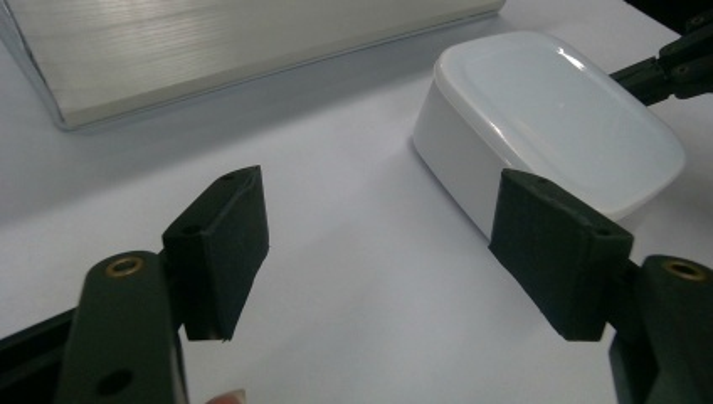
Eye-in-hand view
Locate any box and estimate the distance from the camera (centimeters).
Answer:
column 555, row 118, 19.1 cm
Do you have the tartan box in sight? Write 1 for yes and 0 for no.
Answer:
0
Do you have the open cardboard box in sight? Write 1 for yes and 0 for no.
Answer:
0
